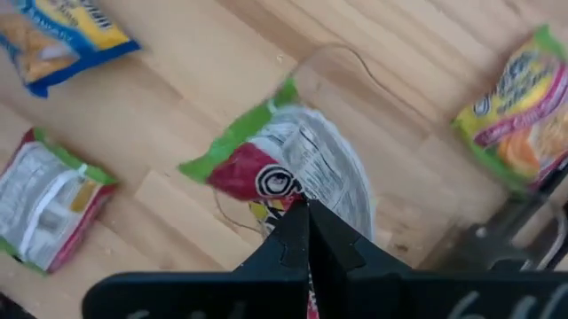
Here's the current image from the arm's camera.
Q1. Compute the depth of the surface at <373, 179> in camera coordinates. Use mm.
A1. 338 millimetres

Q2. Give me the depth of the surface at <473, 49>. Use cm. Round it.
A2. 33 centimetres

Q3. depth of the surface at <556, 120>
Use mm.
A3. 291 millimetres

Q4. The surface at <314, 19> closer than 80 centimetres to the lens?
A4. yes

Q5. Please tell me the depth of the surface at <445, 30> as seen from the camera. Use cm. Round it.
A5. 33 centimetres

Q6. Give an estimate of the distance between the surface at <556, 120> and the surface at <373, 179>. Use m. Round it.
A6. 0.19 metres

